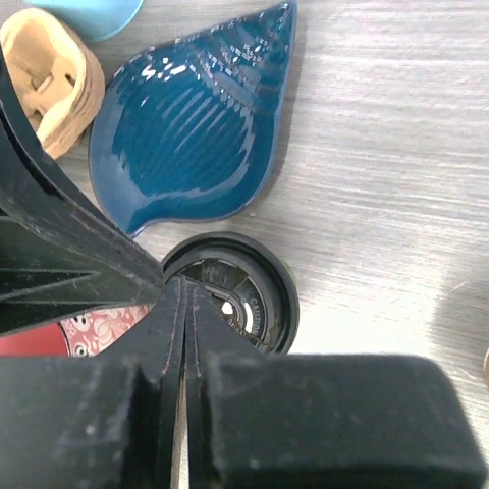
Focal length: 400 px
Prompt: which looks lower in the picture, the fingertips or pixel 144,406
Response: Pixel 144,406

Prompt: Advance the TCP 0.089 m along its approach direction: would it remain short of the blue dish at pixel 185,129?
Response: Yes

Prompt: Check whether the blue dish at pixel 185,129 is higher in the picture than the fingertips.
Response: Yes

